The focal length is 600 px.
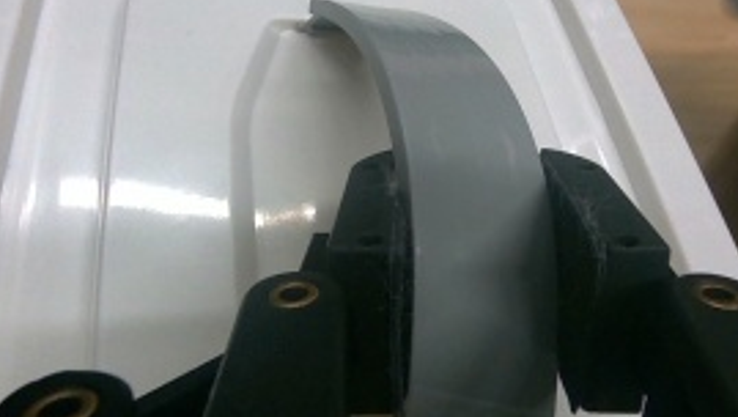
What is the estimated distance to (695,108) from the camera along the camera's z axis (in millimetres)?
301

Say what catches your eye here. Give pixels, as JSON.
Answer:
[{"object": "grey curved handle", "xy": [459, 196]}]

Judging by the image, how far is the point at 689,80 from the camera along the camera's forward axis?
12.34 inches

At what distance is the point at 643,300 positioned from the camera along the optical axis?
0.072 metres

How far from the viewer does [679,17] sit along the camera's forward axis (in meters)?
0.345

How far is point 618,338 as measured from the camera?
0.073 meters
